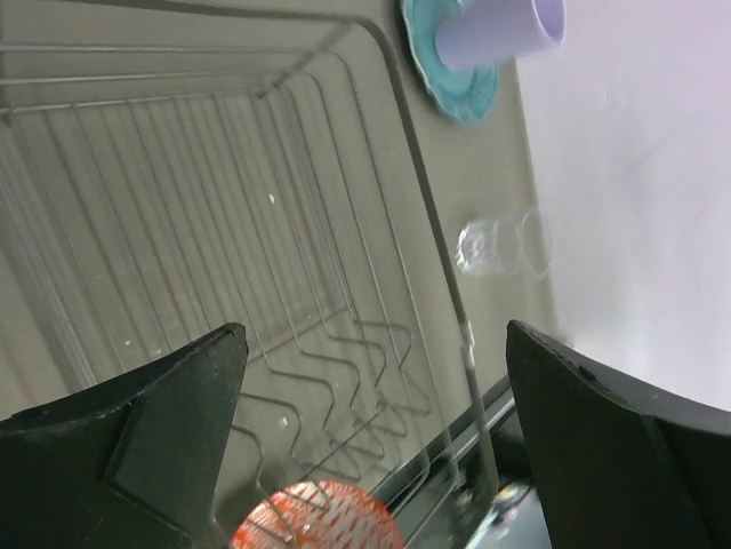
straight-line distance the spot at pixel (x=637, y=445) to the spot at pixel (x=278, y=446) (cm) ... 33.8
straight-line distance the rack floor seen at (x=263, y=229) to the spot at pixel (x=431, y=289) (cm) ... 23.0
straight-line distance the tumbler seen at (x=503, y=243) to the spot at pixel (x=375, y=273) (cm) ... 22.5
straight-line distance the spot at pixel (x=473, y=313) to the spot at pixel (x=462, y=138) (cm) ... 22.9
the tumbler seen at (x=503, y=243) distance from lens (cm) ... 59.6
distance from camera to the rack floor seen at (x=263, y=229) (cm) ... 36.5
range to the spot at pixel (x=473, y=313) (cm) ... 58.8
